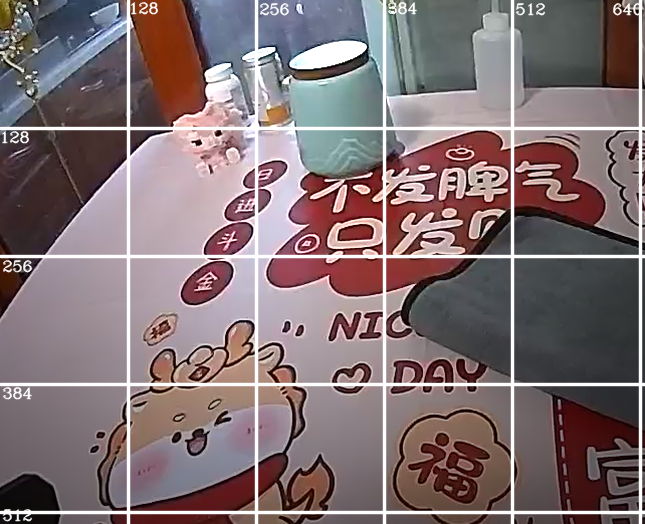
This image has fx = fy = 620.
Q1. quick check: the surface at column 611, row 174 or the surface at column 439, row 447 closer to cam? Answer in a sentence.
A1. The closer one is the surface at column 439, row 447.

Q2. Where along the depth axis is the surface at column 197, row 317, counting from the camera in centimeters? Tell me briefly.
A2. 57.6 centimeters from the camera.

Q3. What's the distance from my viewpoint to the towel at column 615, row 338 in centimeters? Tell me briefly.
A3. Looks like 40.7 centimeters.

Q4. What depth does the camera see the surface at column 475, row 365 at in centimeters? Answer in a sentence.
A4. The depth is 43.7 centimeters.

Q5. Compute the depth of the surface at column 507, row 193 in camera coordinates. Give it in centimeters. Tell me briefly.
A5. Depth: 60.8 centimeters.

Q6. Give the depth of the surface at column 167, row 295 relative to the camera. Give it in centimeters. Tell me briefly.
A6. About 61.9 centimeters from the camera.

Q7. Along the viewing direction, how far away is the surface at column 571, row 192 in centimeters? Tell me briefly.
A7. Close to 58.7 centimeters.

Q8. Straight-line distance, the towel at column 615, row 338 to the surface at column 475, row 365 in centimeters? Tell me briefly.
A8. About 10.6 centimeters apart.

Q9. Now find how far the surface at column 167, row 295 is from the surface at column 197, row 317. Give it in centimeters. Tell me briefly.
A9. About 6.3 centimeters.

